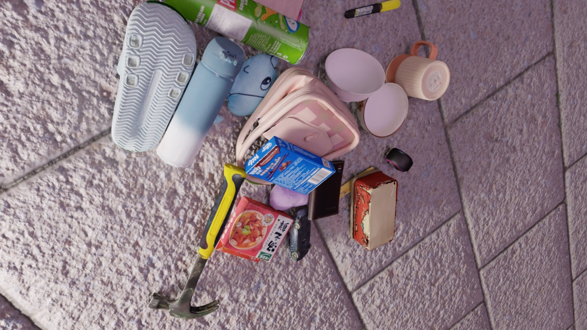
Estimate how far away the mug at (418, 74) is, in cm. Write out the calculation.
Opposite edges: (385, 72), (450, 72)
Physical span across the view ≈ 13.2 cm
Span in the image = 450 - 385 = 65 px
Focal length ≈ 420 px
Distance from the camera = focal length × physical span / span in the image = 420 × 13.2 / 65 = 85.3 cm
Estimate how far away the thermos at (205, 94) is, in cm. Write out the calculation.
Opposite edges: (231, 41), (170, 165)
Physical span across the view ≈ 22.5 cm
Span in the image = √((231 - 170)² + (165 - 41)²) = 138 px
Distance from the camera = focal length × physical span / span in the image = 420 × 22.5 / 138 = 68.5 cm
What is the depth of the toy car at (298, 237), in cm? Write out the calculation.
Opposite edges: (298, 207), (299, 260)
Physical span across the view ≈ 11.3 cm
Span in the image = √((299 - 298)² + (260 - 207)²) = 53 px
Distance from the camera = focal length × physical span / span in the image = 420 × 11.3 / 53 = 89.5 cm
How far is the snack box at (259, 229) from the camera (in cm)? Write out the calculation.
Opposite edges: (269, 206), (244, 258)
Physical span across the view ≈ 11.8 cm
Span in the image = √((269 - 244)² + (258 - 206)²) = 58 px
Distance from the camera = focal length × physical span / span in the image = 420 × 11.8 / 58 = 85.4 cm
